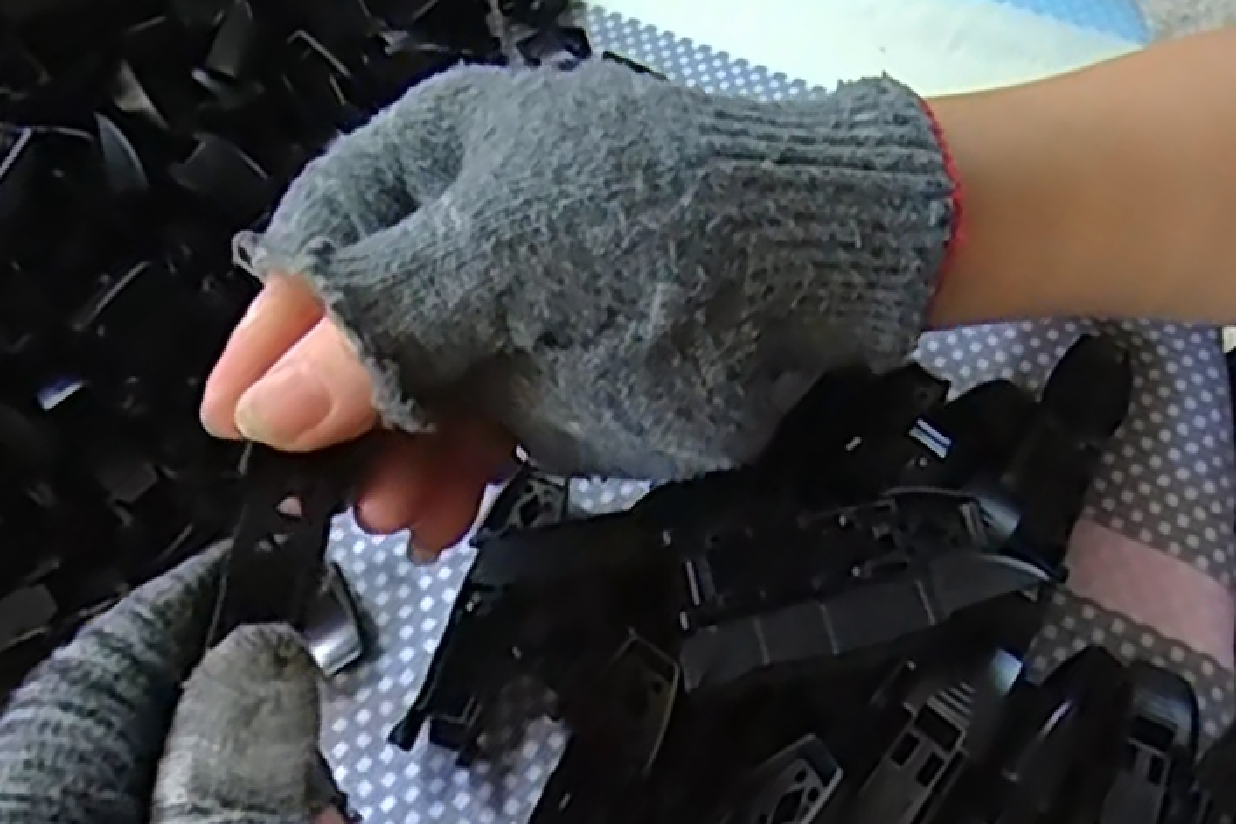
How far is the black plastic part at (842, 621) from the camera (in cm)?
20.5
